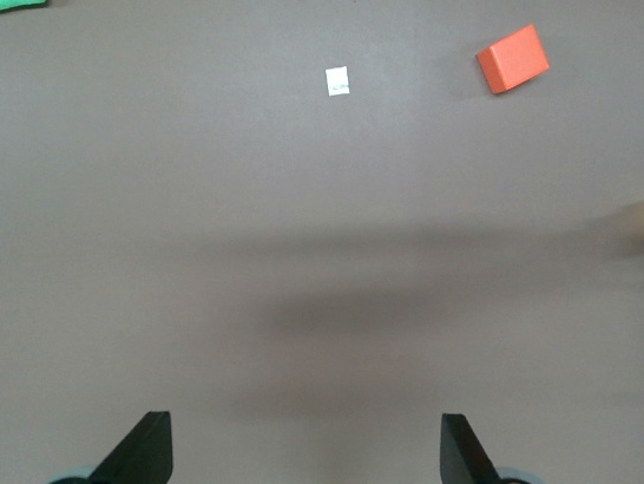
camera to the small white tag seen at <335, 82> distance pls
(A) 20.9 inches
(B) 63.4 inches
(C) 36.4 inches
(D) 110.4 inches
(A) 20.9 inches
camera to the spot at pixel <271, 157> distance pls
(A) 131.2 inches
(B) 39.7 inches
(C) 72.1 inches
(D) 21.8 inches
(D) 21.8 inches
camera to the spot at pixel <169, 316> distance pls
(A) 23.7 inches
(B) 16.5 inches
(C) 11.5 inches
(A) 23.7 inches
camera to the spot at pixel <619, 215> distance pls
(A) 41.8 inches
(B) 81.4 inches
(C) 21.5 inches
(C) 21.5 inches
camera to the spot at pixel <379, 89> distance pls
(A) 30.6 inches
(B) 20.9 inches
(B) 20.9 inches
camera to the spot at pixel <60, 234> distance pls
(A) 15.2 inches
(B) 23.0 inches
(B) 23.0 inches
